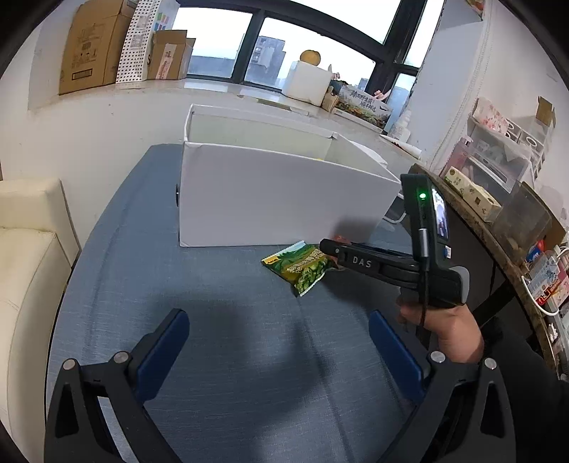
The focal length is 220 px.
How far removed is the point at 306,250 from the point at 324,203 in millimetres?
60

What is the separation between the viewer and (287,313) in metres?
0.211

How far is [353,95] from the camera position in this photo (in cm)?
72.6

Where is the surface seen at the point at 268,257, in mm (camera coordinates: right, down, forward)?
(-14, 13, 252)

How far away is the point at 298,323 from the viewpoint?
0.206m

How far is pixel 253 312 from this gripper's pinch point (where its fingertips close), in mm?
79

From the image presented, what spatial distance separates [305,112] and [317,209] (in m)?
0.402

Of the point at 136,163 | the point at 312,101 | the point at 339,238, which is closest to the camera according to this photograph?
the point at 339,238

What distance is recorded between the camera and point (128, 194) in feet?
0.849

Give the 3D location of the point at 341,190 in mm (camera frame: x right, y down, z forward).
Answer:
(70, -65, 240)

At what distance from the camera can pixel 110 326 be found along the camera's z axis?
0.450 ft

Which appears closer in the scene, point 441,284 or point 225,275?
point 441,284

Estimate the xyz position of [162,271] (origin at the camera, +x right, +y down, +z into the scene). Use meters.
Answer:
(-0.120, 0.025, 0.197)

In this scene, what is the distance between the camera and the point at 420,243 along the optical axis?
0.156 m

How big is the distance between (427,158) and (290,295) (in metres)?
0.851

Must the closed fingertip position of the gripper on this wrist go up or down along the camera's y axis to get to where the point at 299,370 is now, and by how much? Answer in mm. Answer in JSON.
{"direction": "down", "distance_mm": 73}

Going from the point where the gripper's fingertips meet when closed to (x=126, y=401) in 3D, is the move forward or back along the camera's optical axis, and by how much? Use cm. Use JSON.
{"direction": "back", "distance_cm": 8.9}

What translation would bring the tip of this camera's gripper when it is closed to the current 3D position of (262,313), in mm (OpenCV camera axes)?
(-17, 29, 71)

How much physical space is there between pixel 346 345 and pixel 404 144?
860mm

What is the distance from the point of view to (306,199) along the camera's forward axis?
9.25 inches

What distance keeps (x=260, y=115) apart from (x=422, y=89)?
0.871 metres

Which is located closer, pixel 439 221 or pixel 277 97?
pixel 439 221

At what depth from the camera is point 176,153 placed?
39.1cm

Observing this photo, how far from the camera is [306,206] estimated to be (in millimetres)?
242

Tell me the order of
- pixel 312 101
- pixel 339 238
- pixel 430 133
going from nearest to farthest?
pixel 339 238 < pixel 430 133 < pixel 312 101

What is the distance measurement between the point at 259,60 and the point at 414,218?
3.534ft

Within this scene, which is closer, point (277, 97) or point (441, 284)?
point (441, 284)
